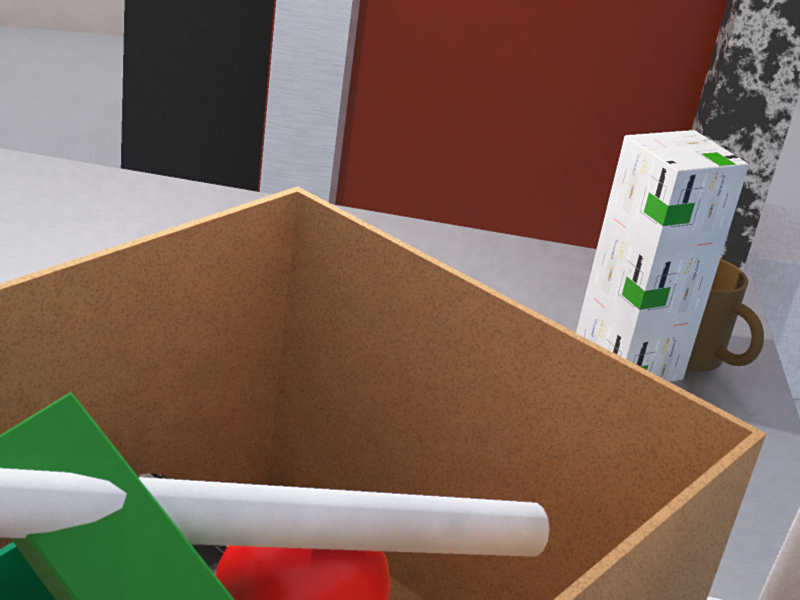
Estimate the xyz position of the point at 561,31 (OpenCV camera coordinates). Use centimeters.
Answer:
(26.2, -43.6, 194.0)

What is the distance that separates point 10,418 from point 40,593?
0.11 m

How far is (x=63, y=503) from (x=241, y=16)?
1877 millimetres

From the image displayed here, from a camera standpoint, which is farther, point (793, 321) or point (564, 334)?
point (793, 321)

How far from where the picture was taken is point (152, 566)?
0.44m

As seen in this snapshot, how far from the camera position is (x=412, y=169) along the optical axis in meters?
2.08

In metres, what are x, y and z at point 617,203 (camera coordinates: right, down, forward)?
(0.169, -0.075, 0.927)

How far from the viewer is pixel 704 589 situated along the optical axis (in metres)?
0.57

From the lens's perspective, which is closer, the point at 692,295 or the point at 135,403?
the point at 135,403

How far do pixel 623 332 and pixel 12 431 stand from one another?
0.59 meters

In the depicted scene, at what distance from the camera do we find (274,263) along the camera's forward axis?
699mm

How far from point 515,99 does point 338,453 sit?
1.36 metres

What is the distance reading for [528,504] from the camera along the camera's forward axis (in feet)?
1.81

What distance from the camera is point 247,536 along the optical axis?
1.551ft

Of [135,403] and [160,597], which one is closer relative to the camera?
[160,597]

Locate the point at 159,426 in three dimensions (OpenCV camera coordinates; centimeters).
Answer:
(-13.7, 7.2, 68.2)

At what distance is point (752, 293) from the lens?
3.751ft

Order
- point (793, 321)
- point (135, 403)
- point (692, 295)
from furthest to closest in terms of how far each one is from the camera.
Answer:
point (793, 321)
point (692, 295)
point (135, 403)

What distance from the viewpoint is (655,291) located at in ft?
3.01

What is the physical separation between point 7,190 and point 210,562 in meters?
0.64

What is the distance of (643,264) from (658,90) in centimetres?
113.6

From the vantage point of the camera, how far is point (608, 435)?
0.59 metres

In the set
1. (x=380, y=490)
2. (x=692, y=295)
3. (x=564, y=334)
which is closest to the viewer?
(x=564, y=334)
